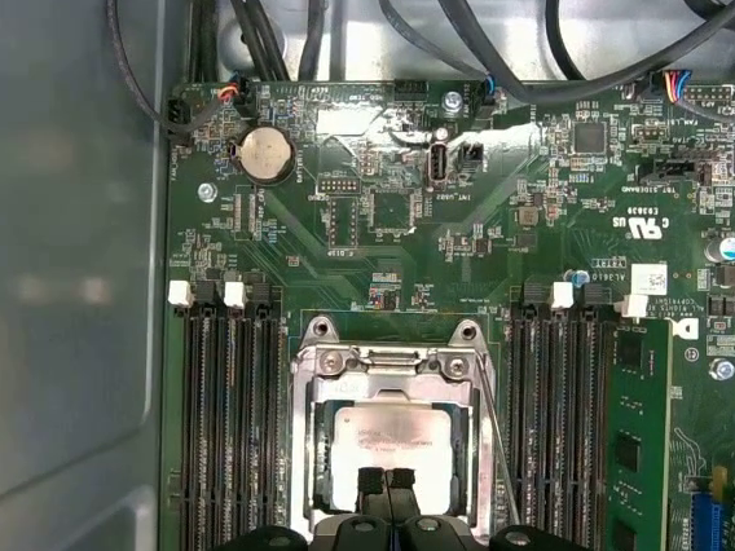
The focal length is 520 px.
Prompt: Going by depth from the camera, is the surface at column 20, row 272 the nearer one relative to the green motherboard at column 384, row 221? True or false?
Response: True

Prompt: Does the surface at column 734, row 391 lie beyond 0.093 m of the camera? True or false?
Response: True

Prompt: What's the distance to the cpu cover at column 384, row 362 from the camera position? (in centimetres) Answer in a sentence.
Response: From the lens, the cpu cover at column 384, row 362 is about 18.9 cm away.

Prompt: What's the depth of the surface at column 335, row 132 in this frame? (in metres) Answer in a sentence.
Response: Seen from the camera, the surface at column 335, row 132 lies at a depth of 0.200 m.

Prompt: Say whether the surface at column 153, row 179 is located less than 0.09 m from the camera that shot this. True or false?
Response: False

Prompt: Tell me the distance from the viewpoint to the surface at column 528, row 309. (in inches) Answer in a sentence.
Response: The depth of the surface at column 528, row 309 is 7.4 in.

